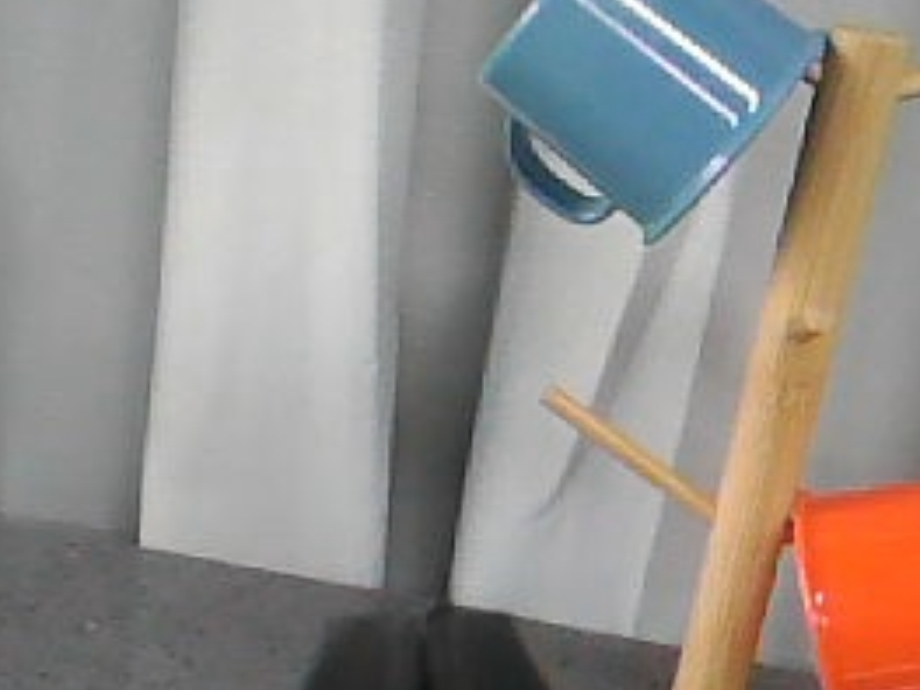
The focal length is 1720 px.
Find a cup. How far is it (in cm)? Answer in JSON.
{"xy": [641, 68], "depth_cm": 44.3}
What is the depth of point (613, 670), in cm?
68.4
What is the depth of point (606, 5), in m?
0.444
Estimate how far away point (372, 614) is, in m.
0.702
